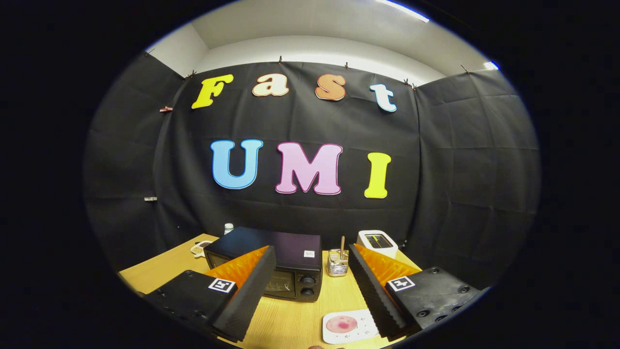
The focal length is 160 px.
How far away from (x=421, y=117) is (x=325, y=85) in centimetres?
78.9

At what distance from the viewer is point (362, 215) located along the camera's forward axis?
0.92 m

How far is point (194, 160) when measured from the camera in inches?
31.63

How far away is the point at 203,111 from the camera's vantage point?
31.43 inches

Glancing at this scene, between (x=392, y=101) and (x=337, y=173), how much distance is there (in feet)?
2.54

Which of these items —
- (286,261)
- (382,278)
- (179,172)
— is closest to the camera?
(382,278)

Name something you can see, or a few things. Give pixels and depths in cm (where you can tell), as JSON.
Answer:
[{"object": "small white plate", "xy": [361, 334]}, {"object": "stick", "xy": [342, 244], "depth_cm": 61.5}, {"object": "desk", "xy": [300, 315]}, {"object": "white appliance", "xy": [378, 242], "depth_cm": 53.5}, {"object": "small white bottle", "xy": [228, 228], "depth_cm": 56.1}, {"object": "toaster oven", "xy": [292, 253], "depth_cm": 39.2}]

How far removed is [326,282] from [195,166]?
101.9 cm

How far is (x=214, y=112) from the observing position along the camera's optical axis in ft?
2.65

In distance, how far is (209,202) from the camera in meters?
0.82

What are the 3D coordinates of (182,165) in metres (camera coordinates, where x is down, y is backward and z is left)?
(-0.119, -0.770, 0.864)

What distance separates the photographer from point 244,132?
84.1 centimetres

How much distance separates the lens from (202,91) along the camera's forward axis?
30.83 inches

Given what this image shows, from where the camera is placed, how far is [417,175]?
3.173 ft

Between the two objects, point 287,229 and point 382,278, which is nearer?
point 382,278

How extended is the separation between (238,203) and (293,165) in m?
0.42

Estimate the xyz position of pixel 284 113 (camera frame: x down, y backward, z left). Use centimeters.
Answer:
(-46.7, -86.4, 18.0)

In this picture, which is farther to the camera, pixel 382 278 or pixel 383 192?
pixel 383 192
